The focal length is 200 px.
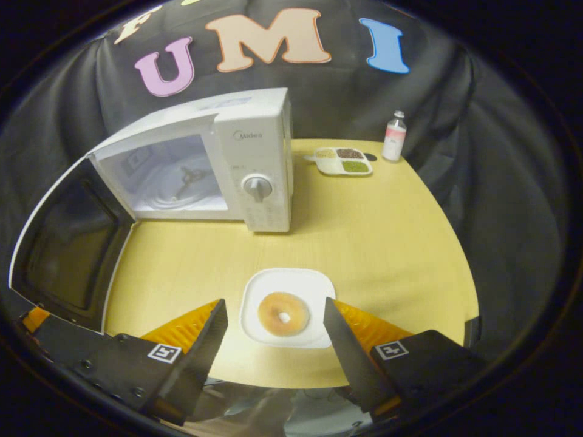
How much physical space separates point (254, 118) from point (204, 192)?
0.269m

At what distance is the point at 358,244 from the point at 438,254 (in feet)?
0.591

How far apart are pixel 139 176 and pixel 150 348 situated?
1.729 feet

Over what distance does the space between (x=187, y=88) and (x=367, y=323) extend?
0.794m

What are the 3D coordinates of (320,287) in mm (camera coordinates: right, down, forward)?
(48, 122, 284)

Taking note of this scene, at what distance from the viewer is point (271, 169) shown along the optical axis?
25.3 centimetres

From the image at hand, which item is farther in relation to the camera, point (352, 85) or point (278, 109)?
point (352, 85)

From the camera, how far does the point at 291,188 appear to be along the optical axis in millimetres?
364

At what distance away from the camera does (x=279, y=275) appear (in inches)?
12.01

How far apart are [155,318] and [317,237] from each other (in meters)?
0.363

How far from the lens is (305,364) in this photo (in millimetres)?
200

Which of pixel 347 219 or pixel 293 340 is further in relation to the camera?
pixel 347 219

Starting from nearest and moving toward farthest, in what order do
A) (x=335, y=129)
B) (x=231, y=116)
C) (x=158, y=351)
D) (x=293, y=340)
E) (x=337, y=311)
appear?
(x=158, y=351) → (x=337, y=311) → (x=231, y=116) → (x=293, y=340) → (x=335, y=129)

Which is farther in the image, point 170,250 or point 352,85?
point 352,85

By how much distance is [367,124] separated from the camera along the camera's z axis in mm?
581

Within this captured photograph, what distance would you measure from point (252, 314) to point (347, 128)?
689 mm

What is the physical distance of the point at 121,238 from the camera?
345 mm

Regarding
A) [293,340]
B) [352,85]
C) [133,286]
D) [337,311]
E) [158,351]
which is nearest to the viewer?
[158,351]

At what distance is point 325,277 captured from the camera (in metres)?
0.296

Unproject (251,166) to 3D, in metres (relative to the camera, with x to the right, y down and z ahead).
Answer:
(-0.054, -0.080, 0.249)

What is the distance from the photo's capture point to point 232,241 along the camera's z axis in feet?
1.204

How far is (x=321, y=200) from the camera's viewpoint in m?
0.431

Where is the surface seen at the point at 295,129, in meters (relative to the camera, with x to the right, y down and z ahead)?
(0.020, -0.360, 0.623)
